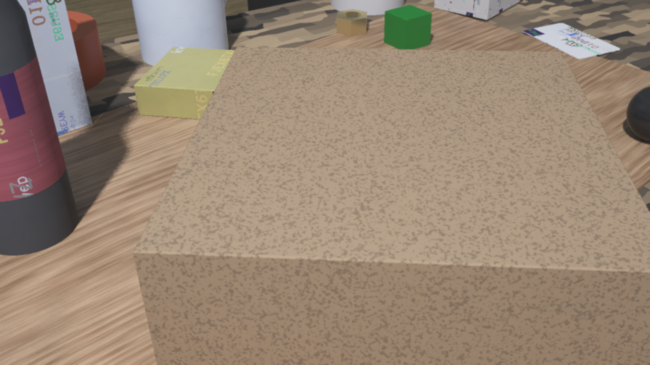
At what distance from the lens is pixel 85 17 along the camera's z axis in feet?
2.119

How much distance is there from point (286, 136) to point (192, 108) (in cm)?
21.1

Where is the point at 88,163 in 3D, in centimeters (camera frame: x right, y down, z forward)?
(-17.7, -1.4, 50.8)

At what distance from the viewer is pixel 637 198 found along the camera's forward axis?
0.316 metres

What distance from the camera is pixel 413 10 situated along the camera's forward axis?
685 millimetres

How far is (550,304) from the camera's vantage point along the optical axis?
0.286m

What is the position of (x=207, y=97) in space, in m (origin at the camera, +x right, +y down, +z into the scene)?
(-0.096, -0.069, 0.551)

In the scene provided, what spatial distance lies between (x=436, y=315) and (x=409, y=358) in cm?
2.9

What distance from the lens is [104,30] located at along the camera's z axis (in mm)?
2720

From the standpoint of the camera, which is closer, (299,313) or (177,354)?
(299,313)

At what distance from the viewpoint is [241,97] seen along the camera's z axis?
41.3 centimetres

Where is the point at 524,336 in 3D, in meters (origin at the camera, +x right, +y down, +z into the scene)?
(0.087, 0.067, 0.297)

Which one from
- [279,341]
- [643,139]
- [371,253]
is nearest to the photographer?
[371,253]

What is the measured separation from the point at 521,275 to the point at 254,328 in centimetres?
11.9

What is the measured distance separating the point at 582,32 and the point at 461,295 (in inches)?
20.56

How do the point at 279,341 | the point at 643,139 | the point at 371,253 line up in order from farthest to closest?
the point at 643,139 → the point at 279,341 → the point at 371,253

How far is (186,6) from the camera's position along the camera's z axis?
62.9 centimetres

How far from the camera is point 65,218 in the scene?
1.400 feet

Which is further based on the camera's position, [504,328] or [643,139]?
[643,139]

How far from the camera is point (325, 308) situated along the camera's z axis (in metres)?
0.298

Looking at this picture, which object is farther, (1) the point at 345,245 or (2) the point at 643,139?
(2) the point at 643,139

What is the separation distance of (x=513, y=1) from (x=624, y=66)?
190mm

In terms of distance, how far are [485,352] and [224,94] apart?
21.8 cm
